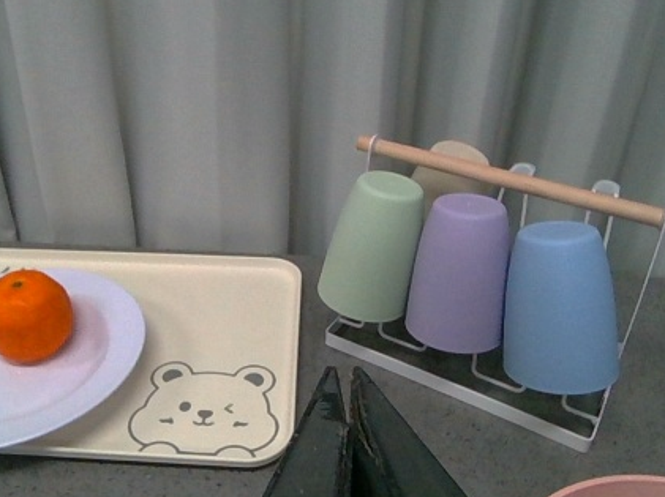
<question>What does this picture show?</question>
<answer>It shows a robot gripper's view of a rack of upside-down cups next to a tray with an orange fruit on a plate, in front of grey curtains.</answer>
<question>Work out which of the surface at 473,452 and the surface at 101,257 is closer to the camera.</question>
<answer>The surface at 473,452</answer>
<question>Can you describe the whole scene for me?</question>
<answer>A cream tray with a bear face drawn on it sits on a dark grey surface, holding a pale plate with an orange fruit on it. To the right, green, purple, blue and beige cups hang upside down on a white wire rack with a wooden bar. Grey curtains hang behind everything, and dark gripper fingers reach in from the bottom edge.</answer>
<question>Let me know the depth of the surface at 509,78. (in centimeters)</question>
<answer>64.2 centimetres</answer>
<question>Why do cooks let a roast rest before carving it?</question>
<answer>Resting helps the meat hold on to its juices when it is cut.</answer>
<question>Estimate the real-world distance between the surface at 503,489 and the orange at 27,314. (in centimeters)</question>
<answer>38.4 centimetres</answer>
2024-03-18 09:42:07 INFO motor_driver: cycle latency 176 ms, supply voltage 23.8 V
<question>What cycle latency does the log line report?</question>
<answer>The log line reports a cycle latency of 176 ms.</answer>
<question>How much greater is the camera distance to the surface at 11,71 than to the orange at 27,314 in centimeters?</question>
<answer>12.0 centimetres</answer>
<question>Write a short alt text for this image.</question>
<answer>Pastel cups on a drying rack beside a bear-print tray holding a plate and an orange fruit.</answer>
